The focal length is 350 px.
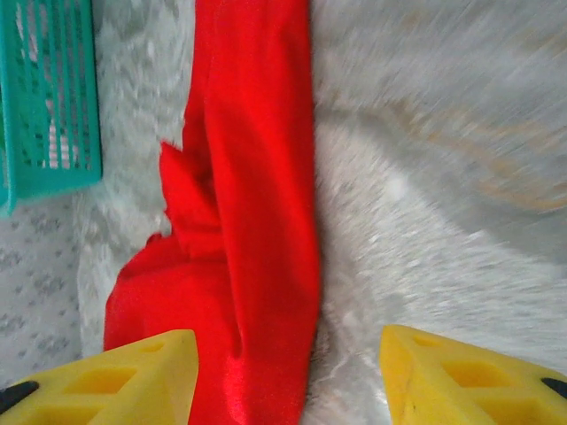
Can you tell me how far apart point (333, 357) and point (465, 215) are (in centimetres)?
10.5

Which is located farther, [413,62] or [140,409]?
[413,62]

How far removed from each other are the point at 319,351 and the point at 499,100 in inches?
6.02

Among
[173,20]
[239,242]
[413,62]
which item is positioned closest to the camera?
[413,62]

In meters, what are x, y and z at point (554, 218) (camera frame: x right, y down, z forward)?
(0.092, 0.002, 0.117)

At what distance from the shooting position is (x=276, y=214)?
184 millimetres

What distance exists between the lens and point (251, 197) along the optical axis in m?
0.18

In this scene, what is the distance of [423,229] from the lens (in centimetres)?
15.0

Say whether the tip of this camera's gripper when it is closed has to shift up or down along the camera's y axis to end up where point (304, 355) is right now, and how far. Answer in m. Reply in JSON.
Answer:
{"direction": "down", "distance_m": 0.042}

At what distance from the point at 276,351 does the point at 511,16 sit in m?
0.17

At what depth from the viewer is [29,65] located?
401 mm

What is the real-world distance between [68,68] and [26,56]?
47mm

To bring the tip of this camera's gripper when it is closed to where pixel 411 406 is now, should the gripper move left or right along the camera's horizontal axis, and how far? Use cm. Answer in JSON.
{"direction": "right", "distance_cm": 2.6}

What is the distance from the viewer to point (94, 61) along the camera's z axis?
470mm

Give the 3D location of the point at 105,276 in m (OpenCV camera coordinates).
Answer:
(-0.252, 0.090, 0.485)

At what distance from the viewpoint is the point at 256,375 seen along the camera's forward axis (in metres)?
0.17

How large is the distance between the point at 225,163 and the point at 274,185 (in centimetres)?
3.0

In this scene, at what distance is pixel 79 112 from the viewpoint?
1.462 ft

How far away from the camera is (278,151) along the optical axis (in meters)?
0.18

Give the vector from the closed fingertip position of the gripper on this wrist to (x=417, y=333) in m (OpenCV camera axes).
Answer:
(0.031, -0.006, -0.009)

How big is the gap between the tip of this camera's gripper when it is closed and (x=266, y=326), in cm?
8.4

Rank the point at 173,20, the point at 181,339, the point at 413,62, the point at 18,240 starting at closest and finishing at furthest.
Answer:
the point at 181,339 → the point at 413,62 → the point at 173,20 → the point at 18,240

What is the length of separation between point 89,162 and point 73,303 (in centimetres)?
36.5

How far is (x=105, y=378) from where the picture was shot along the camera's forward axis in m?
0.07

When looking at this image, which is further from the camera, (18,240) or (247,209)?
(18,240)

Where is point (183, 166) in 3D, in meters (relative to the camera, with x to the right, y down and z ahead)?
(-0.066, -0.030, 0.226)
